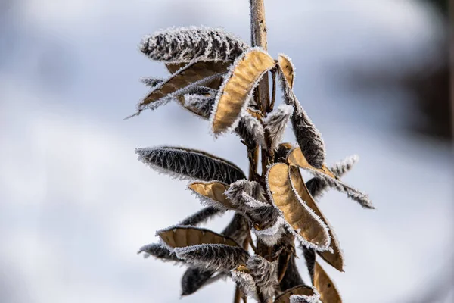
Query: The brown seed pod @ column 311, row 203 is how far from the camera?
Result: about 25.3 cm
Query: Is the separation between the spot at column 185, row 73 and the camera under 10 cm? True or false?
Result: false
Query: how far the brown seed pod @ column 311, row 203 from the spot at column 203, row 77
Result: about 5.8 cm
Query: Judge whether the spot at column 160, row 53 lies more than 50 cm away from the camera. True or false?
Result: false
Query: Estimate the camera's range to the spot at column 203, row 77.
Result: about 26.2 cm
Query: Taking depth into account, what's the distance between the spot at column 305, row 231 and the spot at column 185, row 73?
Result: about 7.0 cm
